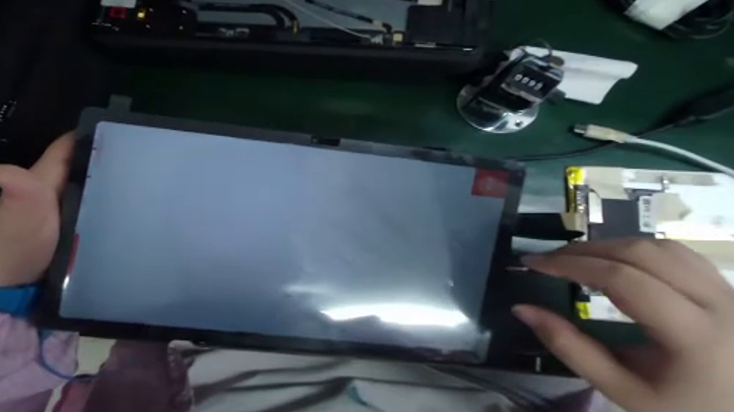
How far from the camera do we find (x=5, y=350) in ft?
0.703

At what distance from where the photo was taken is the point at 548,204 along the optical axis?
34.4 cm

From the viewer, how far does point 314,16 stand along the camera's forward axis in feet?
0.907

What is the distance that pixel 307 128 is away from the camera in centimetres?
32.8

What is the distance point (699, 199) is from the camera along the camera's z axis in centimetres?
35.9

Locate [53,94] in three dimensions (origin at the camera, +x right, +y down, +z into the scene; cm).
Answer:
(-18.7, -8.9, 23.8)

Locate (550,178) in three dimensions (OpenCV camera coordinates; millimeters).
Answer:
(120, -27, 348)

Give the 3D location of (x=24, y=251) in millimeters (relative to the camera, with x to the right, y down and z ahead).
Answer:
(-162, 30, 193)

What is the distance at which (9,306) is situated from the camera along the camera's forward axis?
21.4 cm

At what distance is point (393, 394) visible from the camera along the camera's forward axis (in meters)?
0.341

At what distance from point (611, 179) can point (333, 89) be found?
0.658 ft

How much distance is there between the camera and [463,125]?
34.8 centimetres

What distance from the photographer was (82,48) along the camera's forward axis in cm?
25.1
